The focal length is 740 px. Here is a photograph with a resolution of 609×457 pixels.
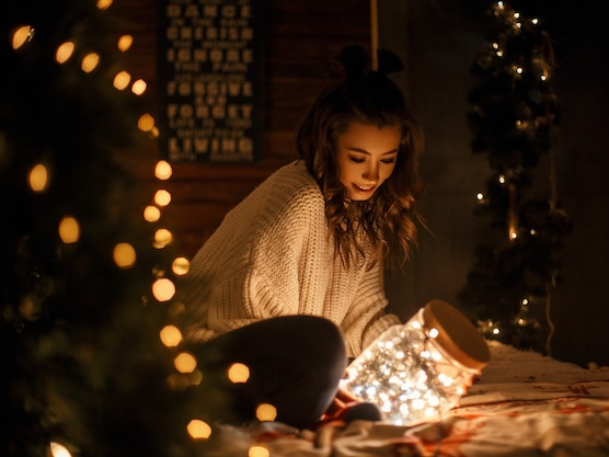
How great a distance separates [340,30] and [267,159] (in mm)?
668

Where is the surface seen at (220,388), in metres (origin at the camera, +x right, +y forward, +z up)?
(-0.10, 0.85, -0.18)

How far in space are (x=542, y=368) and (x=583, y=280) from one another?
2.69 ft

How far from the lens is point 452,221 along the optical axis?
9.44 ft

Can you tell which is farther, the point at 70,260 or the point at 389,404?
the point at 389,404

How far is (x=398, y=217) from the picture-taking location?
70.5 inches

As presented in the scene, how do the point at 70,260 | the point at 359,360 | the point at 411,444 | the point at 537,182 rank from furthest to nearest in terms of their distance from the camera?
1. the point at 537,182
2. the point at 359,360
3. the point at 411,444
4. the point at 70,260

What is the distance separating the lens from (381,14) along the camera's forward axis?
2929mm

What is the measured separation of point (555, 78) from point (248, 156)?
1.31 m

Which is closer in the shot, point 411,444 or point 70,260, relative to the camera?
point 70,260

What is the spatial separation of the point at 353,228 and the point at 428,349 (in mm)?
443

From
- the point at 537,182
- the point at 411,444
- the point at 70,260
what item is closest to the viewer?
the point at 70,260

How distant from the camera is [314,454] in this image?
1.16 metres

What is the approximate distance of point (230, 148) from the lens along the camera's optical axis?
126 inches

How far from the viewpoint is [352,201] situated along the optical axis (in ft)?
5.67

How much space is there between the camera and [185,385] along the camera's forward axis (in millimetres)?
815

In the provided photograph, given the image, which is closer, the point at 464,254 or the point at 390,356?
the point at 390,356

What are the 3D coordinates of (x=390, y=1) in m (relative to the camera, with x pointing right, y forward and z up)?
(0.34, 2.92, 0.90)

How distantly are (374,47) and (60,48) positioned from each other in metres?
2.44

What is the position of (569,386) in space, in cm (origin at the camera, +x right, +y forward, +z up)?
(67, 187, -40)

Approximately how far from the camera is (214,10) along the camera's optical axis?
322cm

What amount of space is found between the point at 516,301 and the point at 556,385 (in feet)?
2.62

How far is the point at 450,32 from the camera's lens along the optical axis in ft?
9.46
